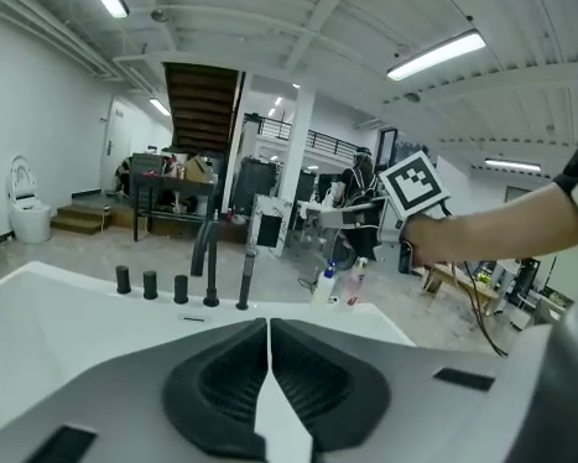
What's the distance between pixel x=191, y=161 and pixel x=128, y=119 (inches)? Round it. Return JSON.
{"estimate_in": 119}
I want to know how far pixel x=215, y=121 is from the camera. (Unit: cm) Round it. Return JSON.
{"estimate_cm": 330}
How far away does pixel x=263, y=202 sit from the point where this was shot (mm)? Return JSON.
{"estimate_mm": 2272}
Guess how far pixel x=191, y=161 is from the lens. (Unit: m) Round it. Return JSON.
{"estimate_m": 2.25}
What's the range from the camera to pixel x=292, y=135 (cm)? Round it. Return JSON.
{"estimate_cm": 259}
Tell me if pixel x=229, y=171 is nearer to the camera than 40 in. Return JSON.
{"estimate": false}
